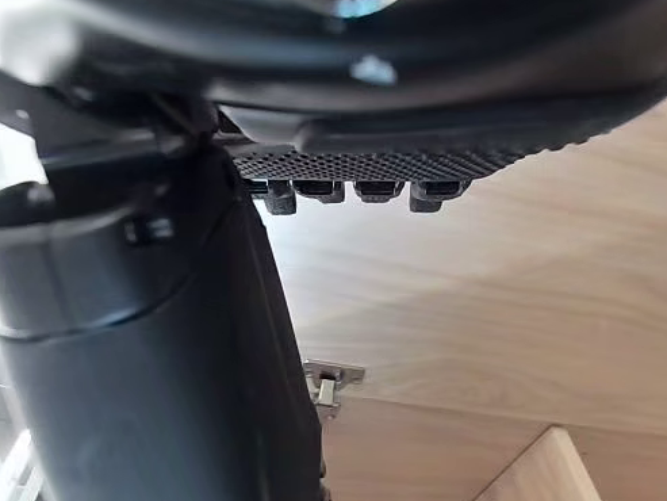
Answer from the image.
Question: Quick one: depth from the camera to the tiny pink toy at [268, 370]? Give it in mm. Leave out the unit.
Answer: no tiny pink toy in this image

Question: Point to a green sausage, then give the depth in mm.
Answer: not in view

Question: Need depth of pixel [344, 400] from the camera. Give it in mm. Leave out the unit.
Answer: 349

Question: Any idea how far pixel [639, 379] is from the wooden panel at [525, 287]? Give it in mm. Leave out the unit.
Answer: 164

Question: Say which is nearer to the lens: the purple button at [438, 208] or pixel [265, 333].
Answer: can't see any purple button

